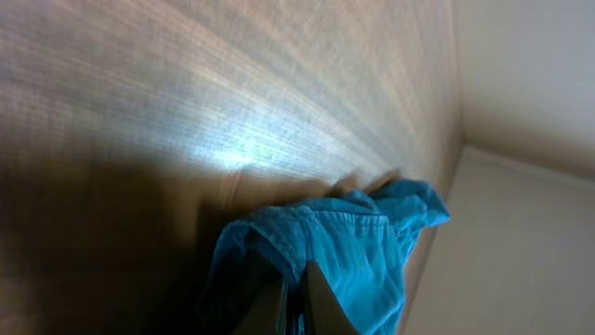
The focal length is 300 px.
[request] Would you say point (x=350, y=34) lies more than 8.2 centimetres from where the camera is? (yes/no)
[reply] Yes.
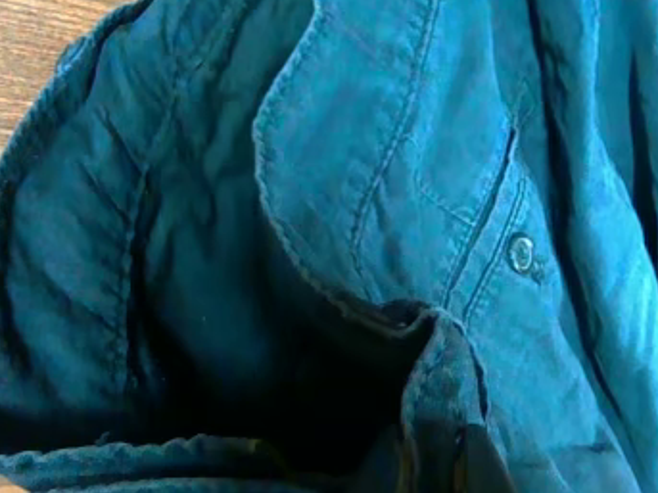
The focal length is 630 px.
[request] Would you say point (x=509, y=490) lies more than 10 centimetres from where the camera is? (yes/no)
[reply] No.
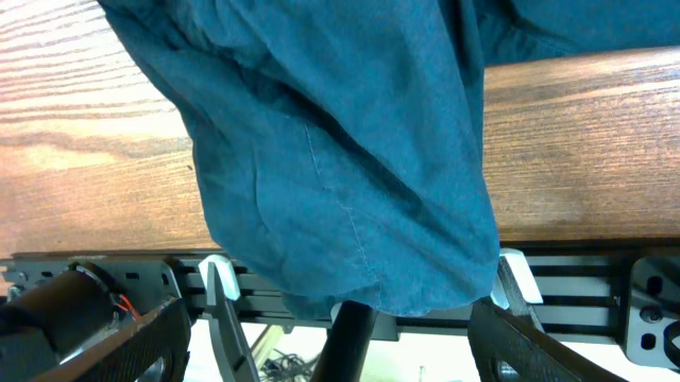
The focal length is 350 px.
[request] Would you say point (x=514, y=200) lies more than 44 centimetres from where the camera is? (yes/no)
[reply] No.
